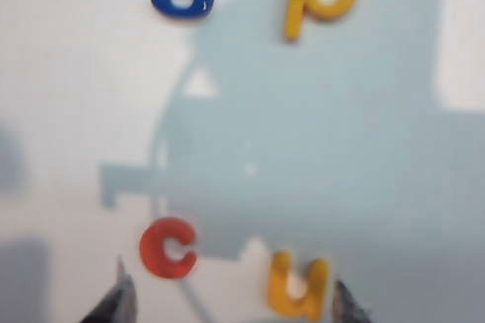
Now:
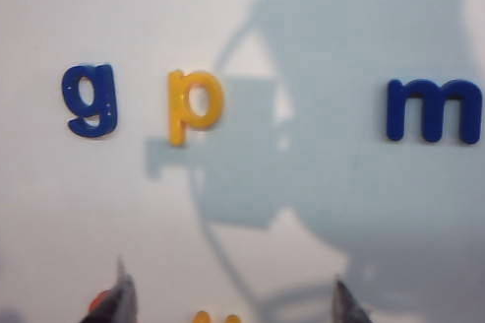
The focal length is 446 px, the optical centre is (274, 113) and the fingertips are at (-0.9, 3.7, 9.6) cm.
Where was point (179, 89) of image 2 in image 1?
out of view
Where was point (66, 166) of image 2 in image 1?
[138, 56]
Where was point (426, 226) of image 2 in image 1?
out of view
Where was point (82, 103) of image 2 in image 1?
out of view
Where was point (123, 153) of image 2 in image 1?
[216, 44]
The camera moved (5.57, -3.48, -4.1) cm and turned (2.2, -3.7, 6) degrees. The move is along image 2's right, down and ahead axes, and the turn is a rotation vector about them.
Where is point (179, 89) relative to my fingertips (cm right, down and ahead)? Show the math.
Same point in image 1: out of view, so can't triangulate
Estimated depth ≈ 18.8 cm
Right of the camera = (x - centre x) * depth / focal length = (179 - 274) * 18.8 / 446 = -4.0 cm
Down from the camera = (y - centre y) * depth / focal length = (89 - 113) * 18.8 / 446 = -1.0 cm
From the fingertips = (right, down, depth) - fingertips = (-4.0, -1.0, 18.8) - (-0.9, 3.7, 9.6) = (-3.1, -4.7, 9.2) cm
If I closed now, would that point be between the fingertips? no
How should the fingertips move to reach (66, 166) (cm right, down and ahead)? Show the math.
Same point in image 1: (138, 56)
Lens distortion: small
With the camera's turn undone = (138, 56) rotated by (-2.2, 3.7, -6) degrees = (165, 87)
Parallax in x = 165 - 66 = 99 px
Pixels from centre = 165 - 274 = -109 px
Depth = (focal length * move right - pixels from centre * move ahead) / parallax = (446 * 5.57 - (-109) * (-4.1)) / 99 = (2484.22 - 446.9) / 99 = 2037.32 / 99 = 20.6 cm
Right of the camera = (x - centre x) * depth / focal length = (66 - 274) * 20.6 / 446 = -9.6 cm
Down from the camera = (y - centre y) * depth / focal length = (166 - 113) * 20.6 / 446 = 2.4 cm
From the fingertips = (right, down, depth) - fingertips = (-9.6, 2.4, 20.6) - (-0.9, 3.7, 9.6) = (-8.7, -1.3, 11.0) cm
If I closed now, would that point be between the fingertips? no
